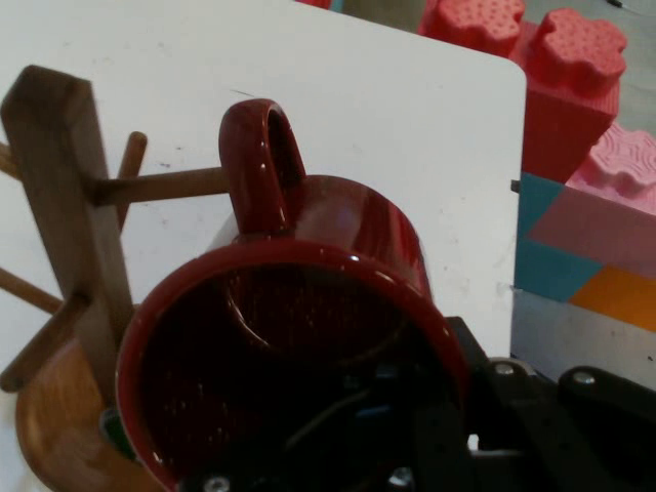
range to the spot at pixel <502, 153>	65.2 centimeters
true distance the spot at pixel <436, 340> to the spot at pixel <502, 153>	54.9 centimeters
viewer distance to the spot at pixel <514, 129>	67.3 centimeters
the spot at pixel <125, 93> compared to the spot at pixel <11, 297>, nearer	the spot at pixel <11, 297>
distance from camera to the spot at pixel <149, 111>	60.8 centimeters
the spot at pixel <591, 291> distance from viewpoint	112.5 centimeters
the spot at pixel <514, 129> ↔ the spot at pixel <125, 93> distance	40.5 centimeters
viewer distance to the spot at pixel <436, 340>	14.0 centimeters
